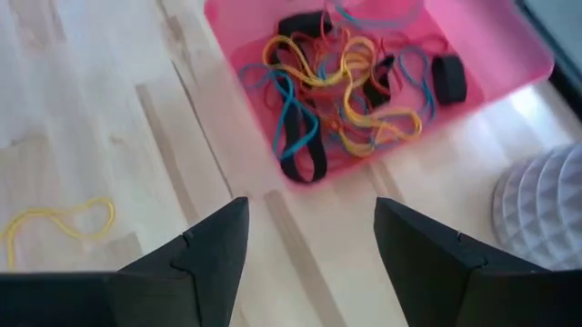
the pink bin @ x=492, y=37 lateral side vs the fingertips = right
Wrist image vertical direction from the tool axis for the pink bin = up
the pink bin distance from viewpoint = 33.1 cm
